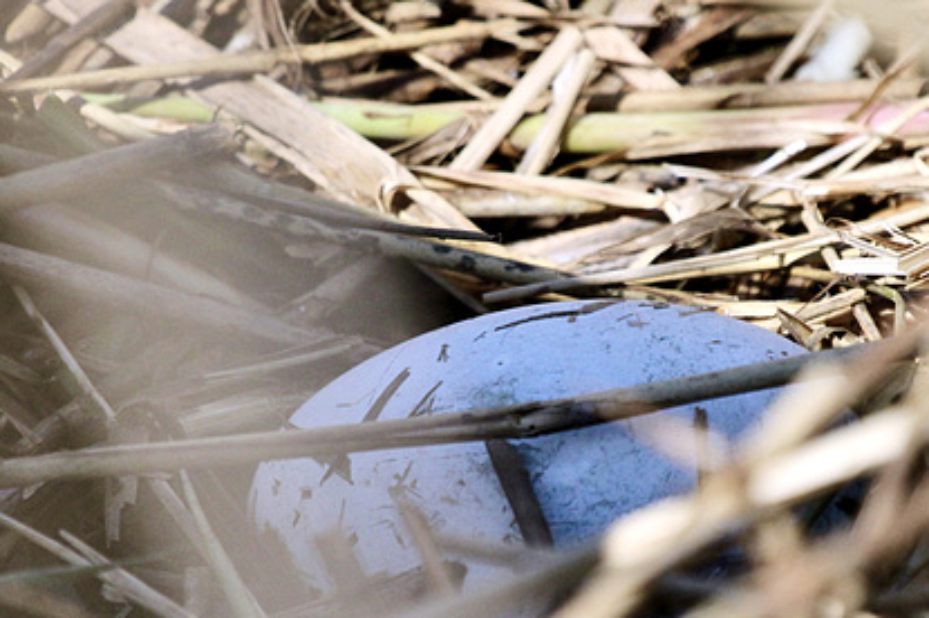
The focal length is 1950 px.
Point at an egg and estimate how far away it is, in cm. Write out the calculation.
Position in the image: (477, 471)
Opposite edges: (258, 525), (786, 341)
Size in the image = √((786 − 258)² + (525 − 341)²) = 559 px
Physical size ≈ 9.7 cm
Depth = focal length × physical size ÷ size in the image = 1950 × 9.7 ÷ 559 = 33.8 cm
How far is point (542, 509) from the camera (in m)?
0.33
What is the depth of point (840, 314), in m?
0.40
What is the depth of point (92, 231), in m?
0.43
